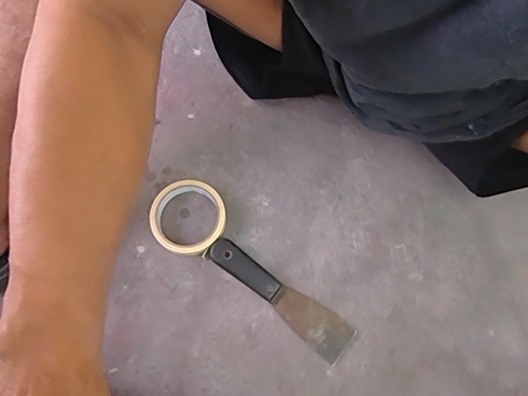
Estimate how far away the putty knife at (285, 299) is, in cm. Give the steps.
Opposite edges: (216, 241), (345, 349)
True span parallel to the image plane ≈ 20.5 cm
Span in pixels = √((345 - 216)² + (349 - 241)²) = 168 px
Focal length ≈ 410 px
Depth = focal length × true span / span in pixels = 410 × 20.5 / 168 = 50.0 cm
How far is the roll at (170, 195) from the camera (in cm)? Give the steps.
Opposite edges: (149, 217), (226, 217)
True span parallel to the image plane ≈ 9.9 cm
Span in pixels = 226 - 149 = 77 px
Depth = focal length × true span / span in pixels = 410 × 9.9 / 77 = 52.7 cm
